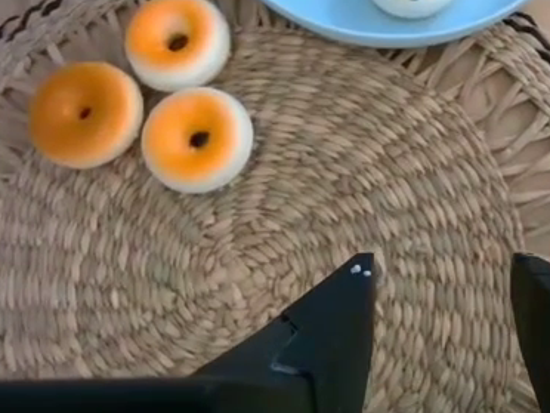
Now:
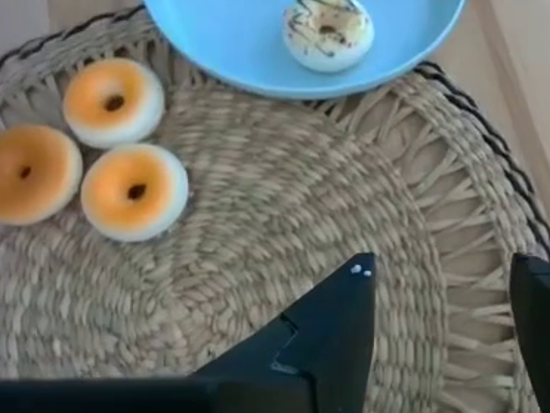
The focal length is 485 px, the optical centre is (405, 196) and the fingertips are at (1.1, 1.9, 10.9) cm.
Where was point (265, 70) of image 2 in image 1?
[340, 12]
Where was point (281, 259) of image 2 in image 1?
[349, 223]
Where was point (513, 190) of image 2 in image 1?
out of view
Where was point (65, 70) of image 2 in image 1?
[127, 5]
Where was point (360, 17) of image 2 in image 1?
out of view
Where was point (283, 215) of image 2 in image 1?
[353, 175]
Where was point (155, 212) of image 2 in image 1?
[217, 163]
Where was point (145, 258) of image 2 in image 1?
[205, 211]
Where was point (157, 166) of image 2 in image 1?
[221, 113]
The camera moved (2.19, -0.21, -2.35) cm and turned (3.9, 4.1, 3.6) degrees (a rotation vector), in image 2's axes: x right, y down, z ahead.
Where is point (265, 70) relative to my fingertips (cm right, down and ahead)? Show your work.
In image 1: (340, 12)
Lens distortion: small
With the camera's turn undone = (340, 12) rotated by (-3.9, -4.1, -3.6) degrees = (296, 52)
Parallax in x = 296 - 265 = 31 px
Pixels from centre = 296 - 405 = -109 px
Depth = (focal length * move right - pixels from centre * move ahead) / parallax = (485 * 2.19 - (-109) * (-2.35)) / 31 = (1062.15 - 256.15) / 31 = 806 / 31 = 26.0 cm
Right of the camera = (x - centre x) * depth / focal length = (265 - 405) * 26.0 / 485 = -7.5 cm
Down from the camera = (y - centre y) * depth / focal length = (70 - 196) * 26.0 / 485 = -6.8 cm
Offset = (right, down, depth) - fingertips = (-7.5, -6.8, 26.0) - (1.1, 1.9, 10.9) = (-8.6, -8.7, 15.1) cm
Between the fingers? no
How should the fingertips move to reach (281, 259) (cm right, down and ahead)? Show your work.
In image 1: (349, 223)
Lens distortion: small
With the camera's turn undone = (349, 223) rotated by (-3.9, -4.1, -3.6) degrees = (316, 261)
Parallax in x = 316 - 281 = 35 px
Pixels from centre = 316 - 405 = -89 px
Depth = (focal length * move right - pixels from centre * move ahead) / parallax = (485 * 2.19 - (-89) * (-2.35)) / 35 = (1062.15 - 209.15) / 35 = 853 / 35 = 24.4 cm
Right of the camera = (x - centre x) * depth / focal length = (281 - 405) * 24.4 / 485 = -6.2 cm
Down from the camera = (y - centre y) * depth / focal length = (259 - 196) * 24.4 / 485 = 3.2 cm
Offset = (right, down, depth) - fingertips = (-6.2, 3.2, 24.4) - (1.1, 1.9, 10.9) = (-7.3, 1.3, 13.5) cm
Between the fingers? no
